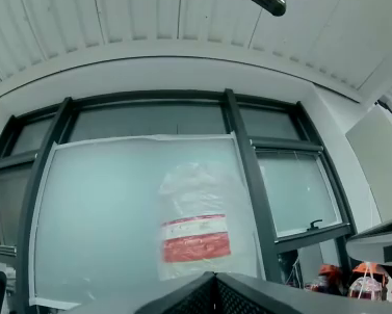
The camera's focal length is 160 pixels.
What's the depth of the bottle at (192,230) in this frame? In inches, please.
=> 12.6 inches
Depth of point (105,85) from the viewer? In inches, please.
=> 58.1 inches
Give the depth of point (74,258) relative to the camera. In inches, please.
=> 29.5 inches
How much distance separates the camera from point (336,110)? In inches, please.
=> 52.6 inches
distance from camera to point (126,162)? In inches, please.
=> 45.6 inches
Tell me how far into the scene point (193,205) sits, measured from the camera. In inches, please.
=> 13.7 inches
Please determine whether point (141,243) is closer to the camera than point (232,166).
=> yes
